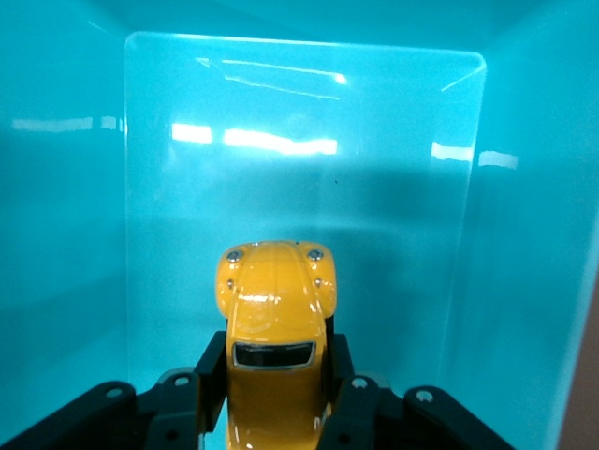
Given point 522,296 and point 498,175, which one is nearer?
point 522,296

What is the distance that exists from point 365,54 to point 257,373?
187 millimetres

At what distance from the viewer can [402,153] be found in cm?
22.6

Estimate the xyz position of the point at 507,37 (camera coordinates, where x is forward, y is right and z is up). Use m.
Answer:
(0.185, 0.106, 0.098)

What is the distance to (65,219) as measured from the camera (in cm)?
19.0

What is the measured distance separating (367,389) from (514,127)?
0.154m

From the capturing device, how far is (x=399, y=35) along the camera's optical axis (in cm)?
20.0

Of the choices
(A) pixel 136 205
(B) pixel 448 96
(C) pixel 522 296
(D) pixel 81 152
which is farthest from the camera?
(A) pixel 136 205

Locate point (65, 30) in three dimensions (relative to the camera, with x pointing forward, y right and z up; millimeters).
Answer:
(178, -117, 98)

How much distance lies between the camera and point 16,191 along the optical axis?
16.0 centimetres

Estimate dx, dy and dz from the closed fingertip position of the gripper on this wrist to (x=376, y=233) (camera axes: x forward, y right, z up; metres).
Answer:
(0.071, 0.058, 0.059)

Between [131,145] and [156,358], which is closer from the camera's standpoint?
[131,145]

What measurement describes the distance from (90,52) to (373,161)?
0.172 meters

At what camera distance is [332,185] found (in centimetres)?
23.2

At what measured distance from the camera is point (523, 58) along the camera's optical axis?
18.0cm

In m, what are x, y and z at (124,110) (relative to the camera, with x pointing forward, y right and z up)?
(0.229, -0.113, 0.076)

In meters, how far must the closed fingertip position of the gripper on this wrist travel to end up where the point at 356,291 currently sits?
0.093

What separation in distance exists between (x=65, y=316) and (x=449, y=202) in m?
0.233

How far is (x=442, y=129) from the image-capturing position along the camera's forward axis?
221mm

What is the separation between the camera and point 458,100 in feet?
0.713

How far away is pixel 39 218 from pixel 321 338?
14.7 cm

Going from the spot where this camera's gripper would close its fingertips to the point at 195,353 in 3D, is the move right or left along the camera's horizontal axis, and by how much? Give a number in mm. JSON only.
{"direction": "left", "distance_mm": 66}

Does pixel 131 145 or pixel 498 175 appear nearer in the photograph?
pixel 498 175

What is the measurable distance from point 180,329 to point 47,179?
12.9 centimetres

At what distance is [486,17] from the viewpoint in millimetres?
171

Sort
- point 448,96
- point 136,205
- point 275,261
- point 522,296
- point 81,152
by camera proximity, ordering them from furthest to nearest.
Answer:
point 136,205, point 448,96, point 81,152, point 522,296, point 275,261

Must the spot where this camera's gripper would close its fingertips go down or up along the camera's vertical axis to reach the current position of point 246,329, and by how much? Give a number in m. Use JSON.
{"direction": "up", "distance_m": 0.026}
